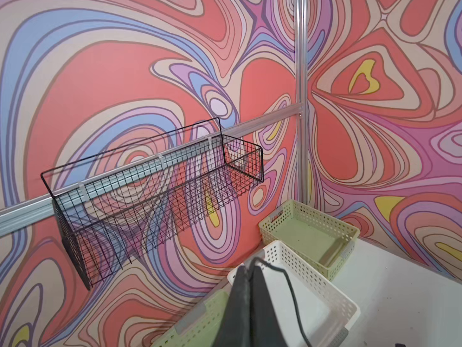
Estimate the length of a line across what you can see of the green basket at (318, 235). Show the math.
Physical size ≈ 30.2 cm
Opposite edges: (271, 213), (348, 256)
Apparent size = √((348 - 271)² + (256 - 213)²) = 88 px
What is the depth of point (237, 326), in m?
0.063
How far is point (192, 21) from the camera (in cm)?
52.1
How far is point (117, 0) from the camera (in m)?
0.417
